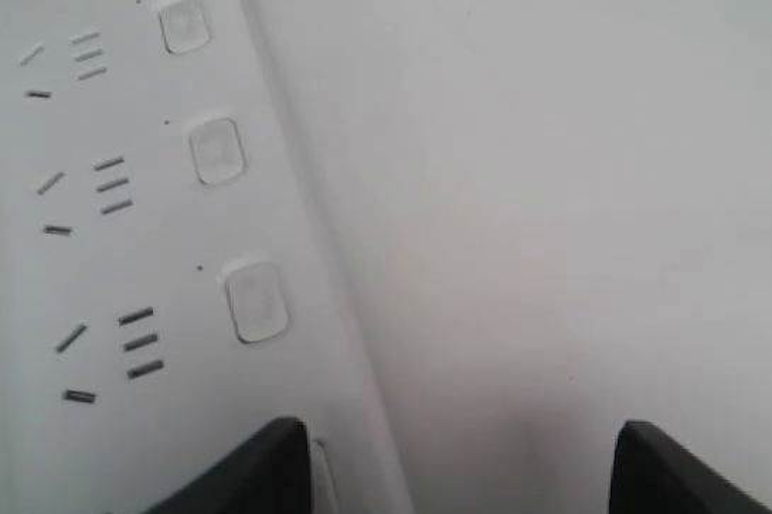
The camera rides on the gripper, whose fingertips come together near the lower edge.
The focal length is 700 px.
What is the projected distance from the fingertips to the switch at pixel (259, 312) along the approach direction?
Around 3.7 cm.

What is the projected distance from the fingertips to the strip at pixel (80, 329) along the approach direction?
Around 4.1 cm.

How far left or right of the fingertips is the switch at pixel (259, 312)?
Left 4.1 cm.

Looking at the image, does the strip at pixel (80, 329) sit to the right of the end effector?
No.

